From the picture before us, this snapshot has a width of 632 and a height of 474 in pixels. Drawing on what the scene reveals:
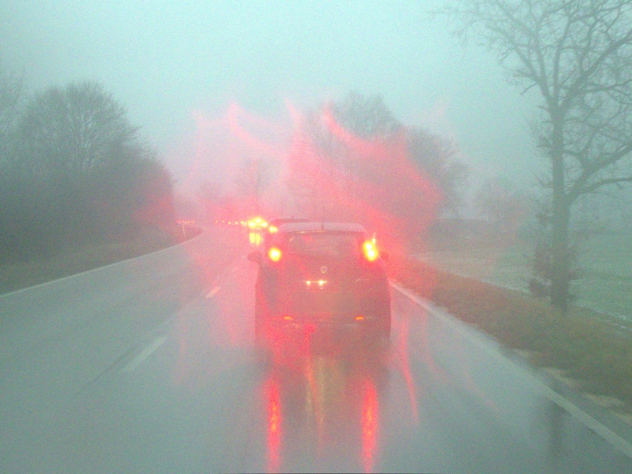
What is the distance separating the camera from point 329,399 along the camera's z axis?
15.5 m

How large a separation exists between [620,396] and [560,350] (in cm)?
383

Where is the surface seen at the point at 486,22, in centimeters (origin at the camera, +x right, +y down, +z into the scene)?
(395, -493, 3131)

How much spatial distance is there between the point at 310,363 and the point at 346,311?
2.35ft

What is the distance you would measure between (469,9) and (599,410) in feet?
68.2

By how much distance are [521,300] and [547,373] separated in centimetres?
750

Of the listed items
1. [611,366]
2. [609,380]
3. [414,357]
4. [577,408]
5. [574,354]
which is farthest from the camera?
[414,357]

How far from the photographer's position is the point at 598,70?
3171 centimetres

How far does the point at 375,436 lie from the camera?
1548cm

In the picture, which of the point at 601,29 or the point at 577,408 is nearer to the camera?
the point at 577,408

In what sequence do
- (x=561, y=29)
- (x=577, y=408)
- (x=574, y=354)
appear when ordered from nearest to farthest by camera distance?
(x=577, y=408)
(x=574, y=354)
(x=561, y=29)

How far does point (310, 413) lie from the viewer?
15.4m

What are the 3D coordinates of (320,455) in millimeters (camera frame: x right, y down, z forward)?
(48, 2462, 15382)

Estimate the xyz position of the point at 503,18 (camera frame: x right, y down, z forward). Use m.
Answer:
(4.37, -5.06, 31.51)

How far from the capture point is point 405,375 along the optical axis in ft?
50.8

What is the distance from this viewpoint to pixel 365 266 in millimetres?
15497

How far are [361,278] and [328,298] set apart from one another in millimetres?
448

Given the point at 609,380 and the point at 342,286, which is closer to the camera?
the point at 609,380

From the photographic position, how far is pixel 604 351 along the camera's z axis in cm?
1435

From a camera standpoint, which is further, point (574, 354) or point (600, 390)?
point (574, 354)

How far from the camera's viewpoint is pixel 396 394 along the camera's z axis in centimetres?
1538

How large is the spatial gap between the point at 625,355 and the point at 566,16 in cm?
1840

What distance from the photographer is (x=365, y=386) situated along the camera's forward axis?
1550 cm
